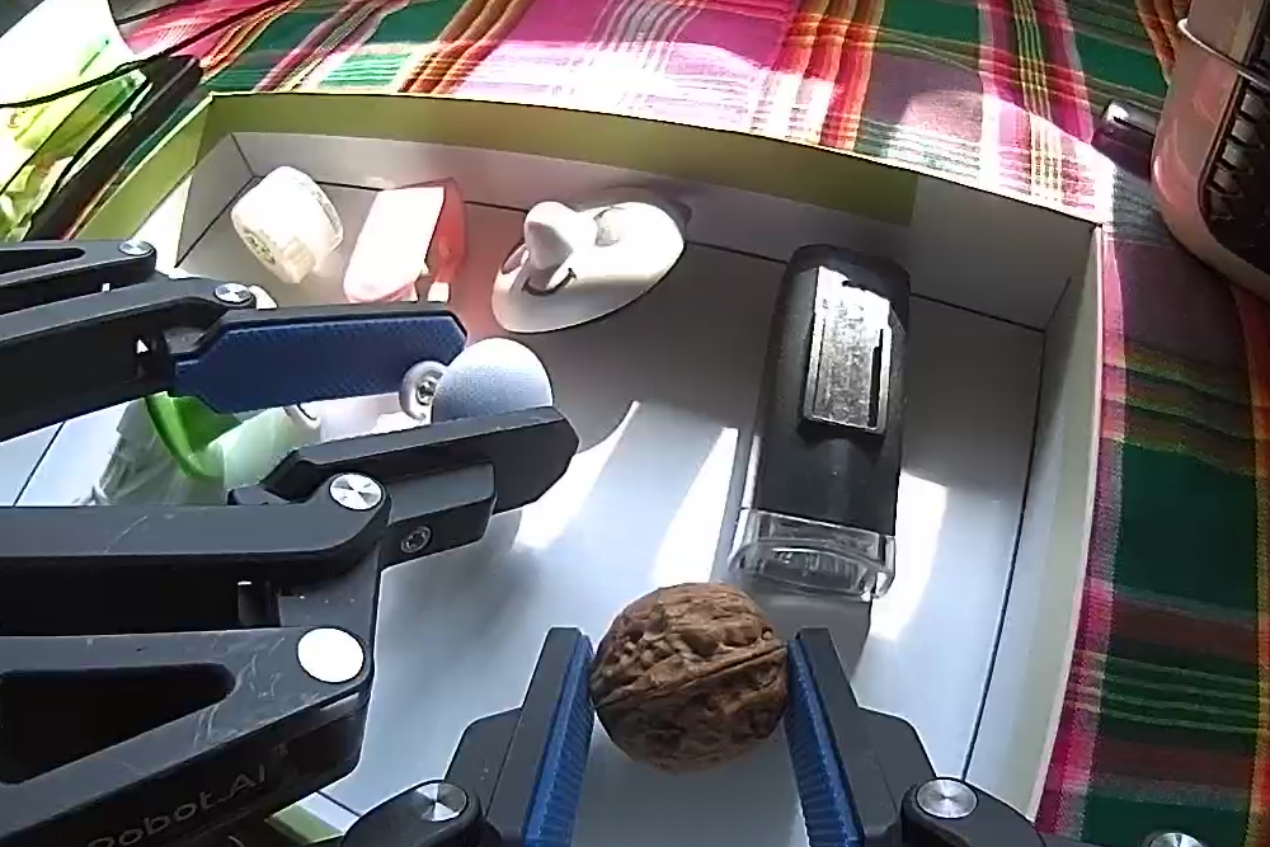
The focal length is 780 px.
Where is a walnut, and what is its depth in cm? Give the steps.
Pixel: (688, 667)
Opposite edges: (592, 676), (785, 676)
Span in pixels = 785 - 592 = 193 px
True span ≈ 2.8 cm
Distance = focal length * true span / span in pixels = 780 * 2.8 / 193 = 11.3 cm
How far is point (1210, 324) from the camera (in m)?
0.165
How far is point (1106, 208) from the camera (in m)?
0.187
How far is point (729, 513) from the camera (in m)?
0.147
